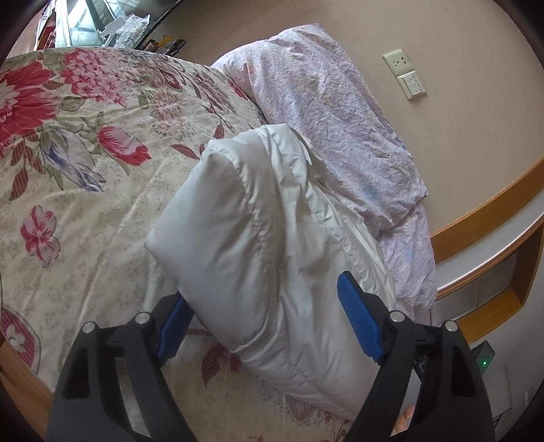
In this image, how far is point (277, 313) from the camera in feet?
0.353

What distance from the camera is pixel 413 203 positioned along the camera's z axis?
0.535 metres

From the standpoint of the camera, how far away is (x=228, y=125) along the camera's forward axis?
0.907ft

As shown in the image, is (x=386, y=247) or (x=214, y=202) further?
(x=386, y=247)

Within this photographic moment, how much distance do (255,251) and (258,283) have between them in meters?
0.016

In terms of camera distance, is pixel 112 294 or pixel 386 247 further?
pixel 386 247

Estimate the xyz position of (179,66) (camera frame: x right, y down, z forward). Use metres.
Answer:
(-0.134, -0.229, 0.221)

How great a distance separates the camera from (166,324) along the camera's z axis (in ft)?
0.232

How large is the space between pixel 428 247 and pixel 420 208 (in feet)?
0.505

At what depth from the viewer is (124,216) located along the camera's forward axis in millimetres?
102

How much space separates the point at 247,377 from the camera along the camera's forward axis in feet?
0.406

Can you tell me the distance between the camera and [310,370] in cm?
10.4

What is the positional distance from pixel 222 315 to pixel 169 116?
18.7 centimetres

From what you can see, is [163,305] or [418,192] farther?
[418,192]

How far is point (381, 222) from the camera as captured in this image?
0.522m

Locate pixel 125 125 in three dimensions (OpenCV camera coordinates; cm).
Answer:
(-11.3, -7.5, 12.0)

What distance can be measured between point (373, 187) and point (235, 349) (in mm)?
512
